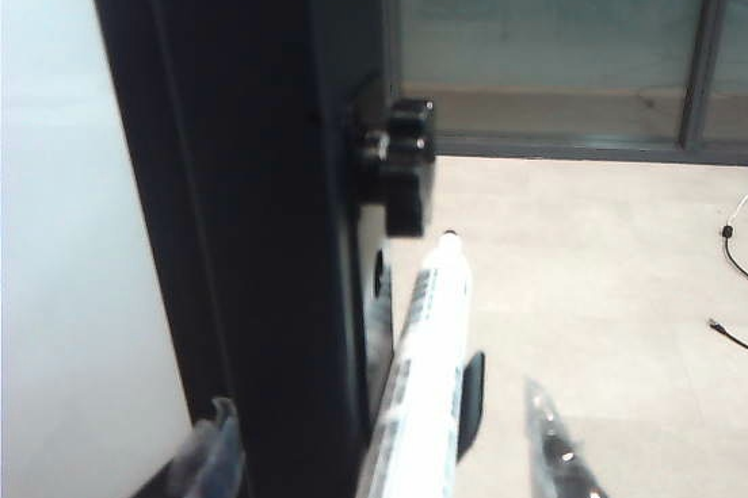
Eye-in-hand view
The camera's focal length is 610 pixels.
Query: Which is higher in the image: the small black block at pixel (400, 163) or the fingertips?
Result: the small black block at pixel (400, 163)
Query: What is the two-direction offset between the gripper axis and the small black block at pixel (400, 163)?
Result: right: 3 mm, up: 37 mm
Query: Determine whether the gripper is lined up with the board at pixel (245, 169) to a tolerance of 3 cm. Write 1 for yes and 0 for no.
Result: 0
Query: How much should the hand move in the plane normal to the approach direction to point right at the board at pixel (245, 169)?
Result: left: 17 mm, up: 41 mm
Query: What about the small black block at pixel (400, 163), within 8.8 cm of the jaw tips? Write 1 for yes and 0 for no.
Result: 1
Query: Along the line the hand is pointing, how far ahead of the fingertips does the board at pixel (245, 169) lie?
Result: roughly 7 mm
